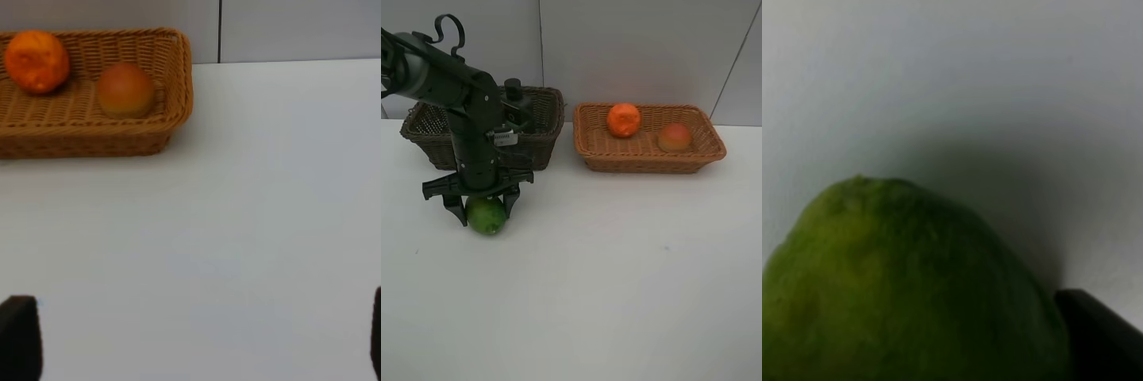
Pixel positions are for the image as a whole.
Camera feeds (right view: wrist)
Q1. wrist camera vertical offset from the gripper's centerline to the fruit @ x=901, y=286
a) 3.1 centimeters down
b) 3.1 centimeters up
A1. b

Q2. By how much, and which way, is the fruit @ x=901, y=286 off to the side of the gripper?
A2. 0.6 centimeters to the left

